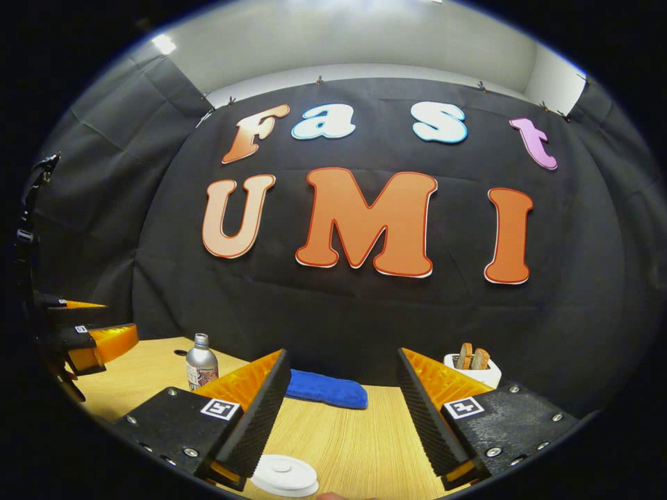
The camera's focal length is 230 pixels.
Input: Estimate the camera's range to pixel column 324, row 332.
Output: Somewhere near 58.2cm.
Input: So which is further, pixel column 180, row 142 or pixel column 234, row 249?
Output: It would be pixel column 180, row 142.
Input: Work out how far pixel column 258, row 103 is from the camera's viewpoint.
Output: 89.6cm, roughly.
Input: Is the gap between the camera and pixel column 435, row 192 smaller than 100cm?
Output: Yep.
Input: For the log: distance between pixel column 406, row 173 and pixel column 435, row 192?
Output: Close to 10.4cm.
Input: Distance of pixel column 234, row 249 relative to pixel column 324, row 332?
Output: Best guess: 41.1cm.
Input: What's the camera depth reading for pixel column 406, row 173?
Output: It's roughly 57.7cm from the lens.
